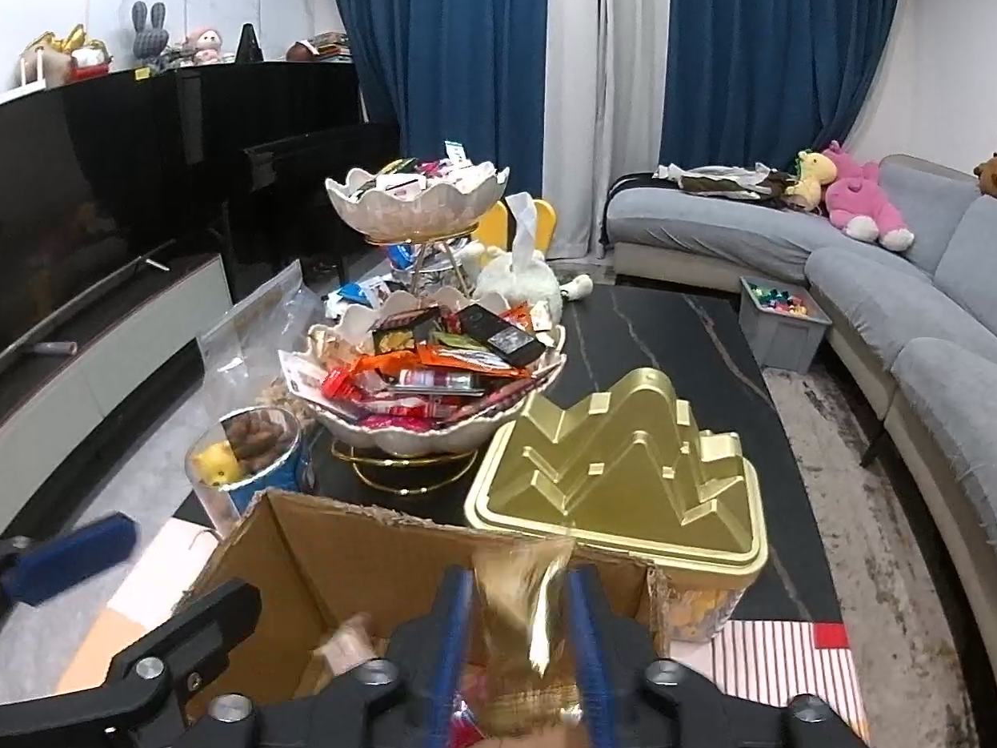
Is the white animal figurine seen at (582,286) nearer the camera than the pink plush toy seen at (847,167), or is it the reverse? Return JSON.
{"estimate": "white animal figurine"}
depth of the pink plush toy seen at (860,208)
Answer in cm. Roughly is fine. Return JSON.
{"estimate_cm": 153}
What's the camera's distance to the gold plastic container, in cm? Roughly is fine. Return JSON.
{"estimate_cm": 29}
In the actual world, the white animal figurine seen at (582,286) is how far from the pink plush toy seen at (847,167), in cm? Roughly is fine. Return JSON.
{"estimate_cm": 196}
